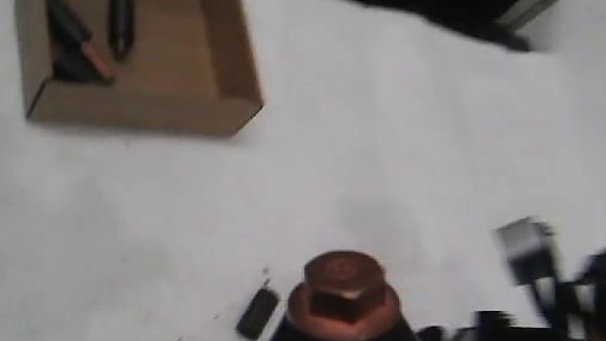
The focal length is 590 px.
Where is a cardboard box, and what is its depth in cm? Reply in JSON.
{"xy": [188, 76], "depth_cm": 46.9}
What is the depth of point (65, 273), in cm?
36.0
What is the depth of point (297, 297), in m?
0.107
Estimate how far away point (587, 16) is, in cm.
85.3
